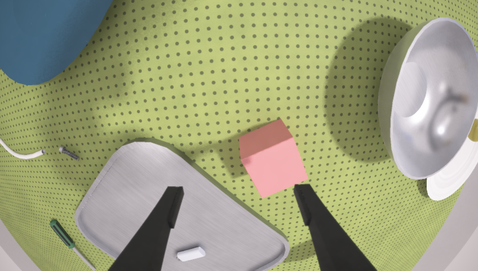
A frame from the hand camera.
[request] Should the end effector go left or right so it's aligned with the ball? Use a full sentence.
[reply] Measured against the claw, the ball lies right.
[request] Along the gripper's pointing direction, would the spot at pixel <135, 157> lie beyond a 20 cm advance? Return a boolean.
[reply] false
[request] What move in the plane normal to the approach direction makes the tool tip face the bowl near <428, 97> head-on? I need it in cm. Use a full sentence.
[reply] The gripper is lined up with the bowl near <428, 97> once it moves 24.7 cm right and 4.4 cm up.
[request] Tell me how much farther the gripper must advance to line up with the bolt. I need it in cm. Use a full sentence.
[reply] Projected onto the approach axis, the distance from the fingertips to the bolt comes to 8.3 cm.
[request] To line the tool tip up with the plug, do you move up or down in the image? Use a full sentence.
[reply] For pointing at the plug, the required shift in the wrist image is down.
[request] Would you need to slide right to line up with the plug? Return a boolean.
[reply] false
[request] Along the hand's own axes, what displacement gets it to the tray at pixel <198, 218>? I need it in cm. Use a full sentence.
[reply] Relative to the gripper's fingertips, the tray is positioned 5.1 cm left, 12.0 cm down and 9.0 cm forward.
